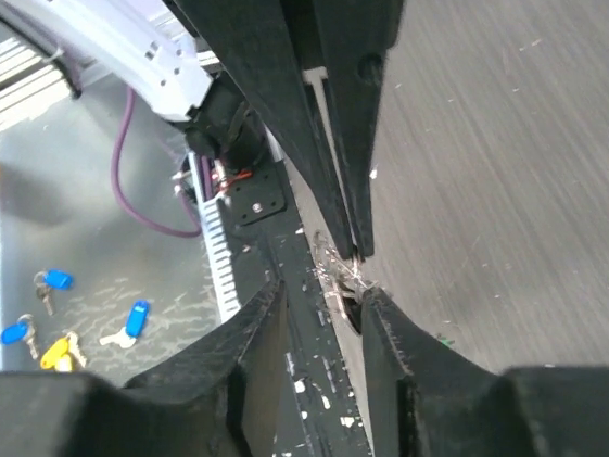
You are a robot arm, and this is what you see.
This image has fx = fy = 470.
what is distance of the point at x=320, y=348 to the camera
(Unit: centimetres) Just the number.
51.4
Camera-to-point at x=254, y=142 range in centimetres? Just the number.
58.5
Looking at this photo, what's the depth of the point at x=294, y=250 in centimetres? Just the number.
56.2
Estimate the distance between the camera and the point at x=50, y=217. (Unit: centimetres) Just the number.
72.0
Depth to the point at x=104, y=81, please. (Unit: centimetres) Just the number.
77.4
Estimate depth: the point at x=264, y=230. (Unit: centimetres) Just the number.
58.4
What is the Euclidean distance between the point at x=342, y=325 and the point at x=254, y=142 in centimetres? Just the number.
24.6
